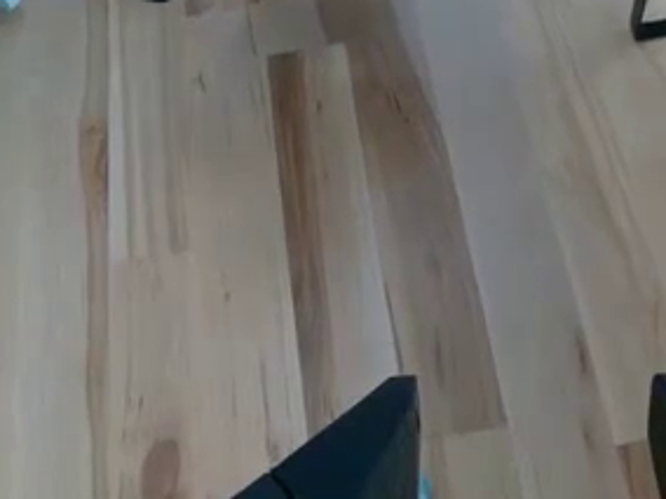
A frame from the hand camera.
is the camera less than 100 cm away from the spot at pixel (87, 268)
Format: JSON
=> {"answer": true}
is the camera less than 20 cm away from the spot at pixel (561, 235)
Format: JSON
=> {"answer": false}
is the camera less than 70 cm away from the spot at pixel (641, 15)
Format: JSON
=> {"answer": true}
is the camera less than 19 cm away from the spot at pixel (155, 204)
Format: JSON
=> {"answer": false}
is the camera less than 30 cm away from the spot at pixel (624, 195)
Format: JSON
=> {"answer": false}
